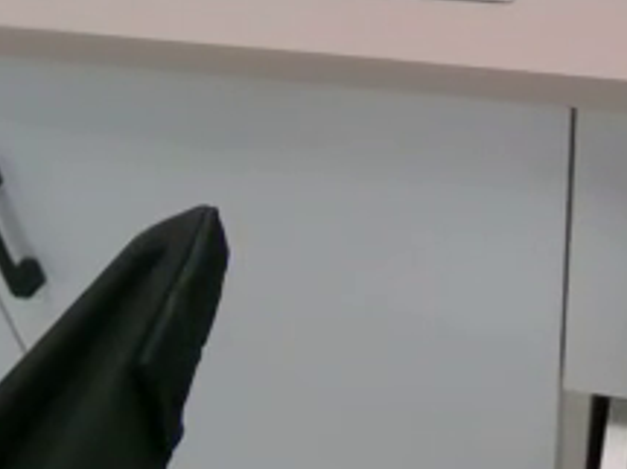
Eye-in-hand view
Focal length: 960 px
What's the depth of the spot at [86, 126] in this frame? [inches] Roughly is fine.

Around 22 inches

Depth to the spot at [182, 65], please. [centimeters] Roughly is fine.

Around 50 centimeters

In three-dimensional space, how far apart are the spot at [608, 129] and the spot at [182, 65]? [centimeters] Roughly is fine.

Around 21 centimeters

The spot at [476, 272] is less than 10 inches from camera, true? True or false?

False

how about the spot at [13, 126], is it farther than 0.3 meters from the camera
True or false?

True

